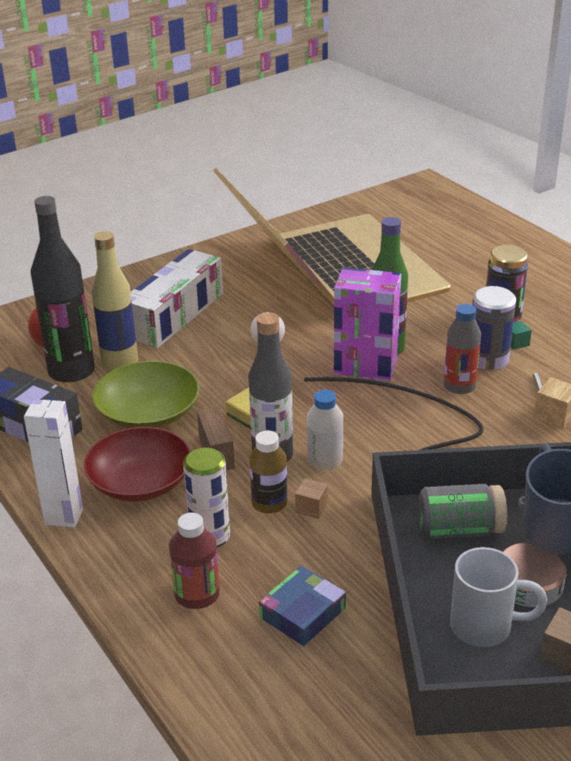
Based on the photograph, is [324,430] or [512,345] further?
[512,345]

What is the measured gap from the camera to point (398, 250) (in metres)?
1.733

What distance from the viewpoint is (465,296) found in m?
1.972

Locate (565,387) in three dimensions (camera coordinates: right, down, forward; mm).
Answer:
(416, 10, 1661)

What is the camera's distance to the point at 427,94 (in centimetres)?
481.7

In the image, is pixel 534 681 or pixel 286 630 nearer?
pixel 534 681

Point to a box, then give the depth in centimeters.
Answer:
(366,323), 171.6 centimeters

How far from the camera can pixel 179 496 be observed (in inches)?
61.05

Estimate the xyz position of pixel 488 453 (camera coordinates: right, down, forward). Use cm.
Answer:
(27.4, 9.9, 150.6)

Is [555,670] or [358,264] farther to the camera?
[358,264]

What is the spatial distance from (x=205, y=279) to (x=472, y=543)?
71.9 centimetres

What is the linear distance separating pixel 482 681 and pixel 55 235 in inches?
35.54

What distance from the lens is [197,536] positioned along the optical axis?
1330 millimetres

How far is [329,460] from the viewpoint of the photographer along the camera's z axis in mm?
1582

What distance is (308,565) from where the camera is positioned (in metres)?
1.436

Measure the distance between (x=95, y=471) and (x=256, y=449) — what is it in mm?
248

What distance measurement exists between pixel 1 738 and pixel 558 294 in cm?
134.8

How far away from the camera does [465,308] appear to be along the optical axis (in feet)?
5.501

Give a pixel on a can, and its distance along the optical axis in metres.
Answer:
(208,490), 1.402 metres
